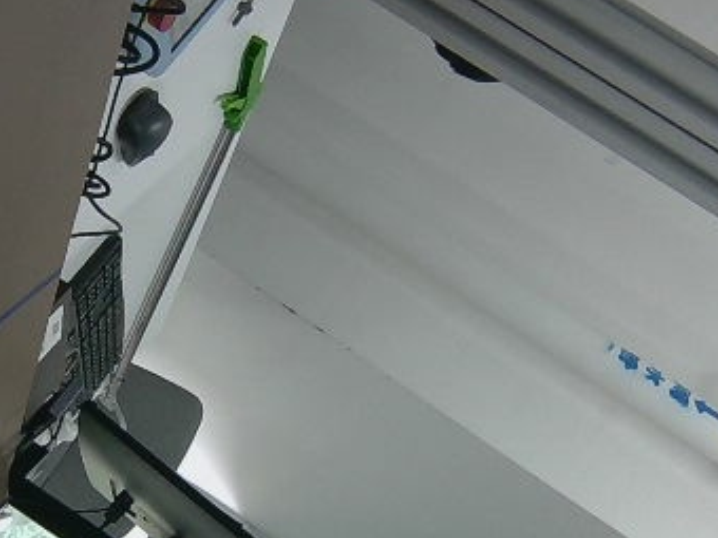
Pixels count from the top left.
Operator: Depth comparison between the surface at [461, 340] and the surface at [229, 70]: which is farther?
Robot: The surface at [461, 340].
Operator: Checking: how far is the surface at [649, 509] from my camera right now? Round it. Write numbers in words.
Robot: Two hundred fifty centimetres.
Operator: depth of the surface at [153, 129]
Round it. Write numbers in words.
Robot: One hundred seven centimetres.
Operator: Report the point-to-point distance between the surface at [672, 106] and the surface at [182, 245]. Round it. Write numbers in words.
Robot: One hundred thirteen centimetres.
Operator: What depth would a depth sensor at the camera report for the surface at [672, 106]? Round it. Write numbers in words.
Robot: Fifty-two centimetres.
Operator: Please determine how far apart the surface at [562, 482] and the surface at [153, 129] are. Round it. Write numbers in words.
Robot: One hundred seventy centimetres.
